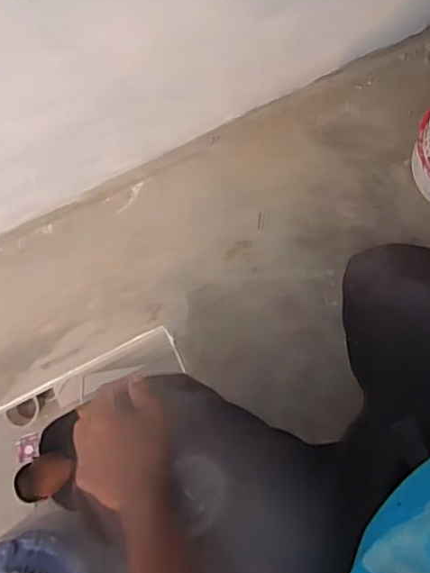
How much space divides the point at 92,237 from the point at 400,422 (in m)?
0.539

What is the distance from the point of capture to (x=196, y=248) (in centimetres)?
84.6

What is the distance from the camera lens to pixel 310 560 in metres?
0.545

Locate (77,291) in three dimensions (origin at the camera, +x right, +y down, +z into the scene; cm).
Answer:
(-20.3, -0.5, 88.6)

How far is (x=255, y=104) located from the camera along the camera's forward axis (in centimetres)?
80.5

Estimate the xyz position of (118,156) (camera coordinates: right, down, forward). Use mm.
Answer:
(-138, -202, 806)

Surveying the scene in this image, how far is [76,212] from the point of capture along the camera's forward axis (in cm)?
88.5

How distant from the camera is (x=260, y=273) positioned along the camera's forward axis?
2.732ft

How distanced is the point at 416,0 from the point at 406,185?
0.288 meters

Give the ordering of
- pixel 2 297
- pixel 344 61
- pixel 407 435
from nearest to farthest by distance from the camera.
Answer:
pixel 407 435 < pixel 344 61 < pixel 2 297

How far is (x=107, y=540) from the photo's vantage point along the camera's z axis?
64.6 centimetres

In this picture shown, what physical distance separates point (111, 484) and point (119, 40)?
1.461ft

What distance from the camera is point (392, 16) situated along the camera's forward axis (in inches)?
29.25

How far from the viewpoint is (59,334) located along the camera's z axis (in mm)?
895

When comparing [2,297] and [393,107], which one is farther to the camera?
[2,297]

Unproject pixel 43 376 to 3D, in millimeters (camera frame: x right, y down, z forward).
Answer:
(-248, 121, 893)

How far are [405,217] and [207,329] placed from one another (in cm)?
35.7

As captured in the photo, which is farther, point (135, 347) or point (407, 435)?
point (135, 347)

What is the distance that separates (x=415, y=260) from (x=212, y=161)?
357mm

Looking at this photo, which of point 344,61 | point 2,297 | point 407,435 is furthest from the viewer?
point 2,297

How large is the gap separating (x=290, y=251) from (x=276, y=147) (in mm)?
169

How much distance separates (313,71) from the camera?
0.791m
